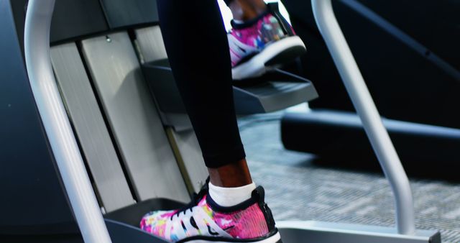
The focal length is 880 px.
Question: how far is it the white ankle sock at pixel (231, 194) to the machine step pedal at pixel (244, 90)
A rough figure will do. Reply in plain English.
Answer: I'd say 0.4 metres.

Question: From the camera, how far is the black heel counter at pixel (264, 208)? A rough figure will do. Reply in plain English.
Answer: That's 1.6 metres.

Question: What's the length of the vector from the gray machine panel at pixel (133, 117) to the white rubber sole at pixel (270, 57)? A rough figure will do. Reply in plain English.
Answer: 0.4 metres or so.

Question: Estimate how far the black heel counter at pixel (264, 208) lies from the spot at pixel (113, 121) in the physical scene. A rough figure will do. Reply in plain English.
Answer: Around 0.6 metres, point to point.

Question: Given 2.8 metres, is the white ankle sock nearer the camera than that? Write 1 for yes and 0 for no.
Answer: 1

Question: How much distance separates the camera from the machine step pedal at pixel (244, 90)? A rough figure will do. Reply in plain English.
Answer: Looks like 1.8 metres.

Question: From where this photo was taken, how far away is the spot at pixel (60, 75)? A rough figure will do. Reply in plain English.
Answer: Close to 2.0 metres.

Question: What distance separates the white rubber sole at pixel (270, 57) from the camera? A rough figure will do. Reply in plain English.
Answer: Depth: 1.8 metres.

